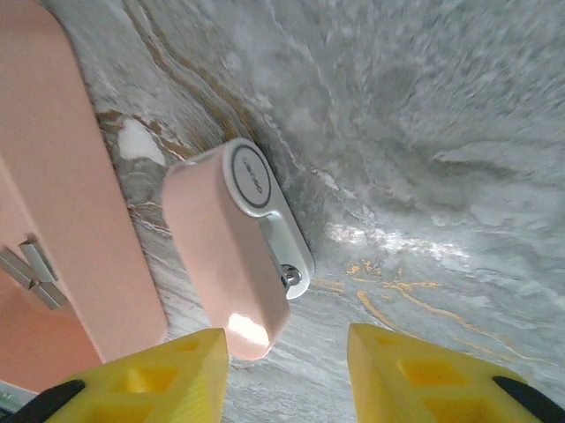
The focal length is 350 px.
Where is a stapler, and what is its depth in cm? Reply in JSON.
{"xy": [225, 256], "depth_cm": 9.7}
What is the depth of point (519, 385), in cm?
6.0
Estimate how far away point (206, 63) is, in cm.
11.2
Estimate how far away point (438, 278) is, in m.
0.121
